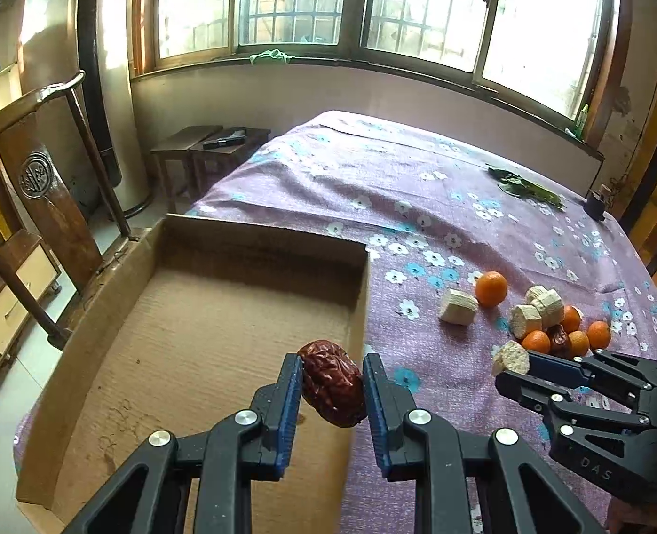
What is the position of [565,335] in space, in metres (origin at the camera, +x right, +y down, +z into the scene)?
(0.238, 0.064, 0.211)

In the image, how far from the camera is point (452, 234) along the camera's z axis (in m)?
0.331

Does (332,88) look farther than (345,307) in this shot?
Yes

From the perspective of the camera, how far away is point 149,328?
204 millimetres

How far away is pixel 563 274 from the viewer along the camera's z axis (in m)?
0.320

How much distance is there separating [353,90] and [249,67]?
0.543 m

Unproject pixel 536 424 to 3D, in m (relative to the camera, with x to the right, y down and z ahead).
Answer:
(0.181, 0.133, 0.175)

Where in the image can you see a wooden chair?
[41,190]

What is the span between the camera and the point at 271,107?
130.5cm

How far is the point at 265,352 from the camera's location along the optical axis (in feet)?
0.678

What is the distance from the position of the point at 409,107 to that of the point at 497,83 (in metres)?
0.482

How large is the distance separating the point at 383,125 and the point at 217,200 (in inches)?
19.46

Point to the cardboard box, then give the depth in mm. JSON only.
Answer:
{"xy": [98, 308], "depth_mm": 176}

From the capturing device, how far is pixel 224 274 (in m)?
0.255

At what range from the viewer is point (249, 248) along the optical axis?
26.6 centimetres

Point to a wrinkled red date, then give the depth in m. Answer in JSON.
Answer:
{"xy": [333, 382], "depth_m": 0.121}

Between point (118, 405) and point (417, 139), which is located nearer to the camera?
point (118, 405)

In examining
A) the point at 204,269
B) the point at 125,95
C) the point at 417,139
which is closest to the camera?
the point at 204,269

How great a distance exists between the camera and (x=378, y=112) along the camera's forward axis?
3.921 ft

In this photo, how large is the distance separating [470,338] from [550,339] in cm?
9.3
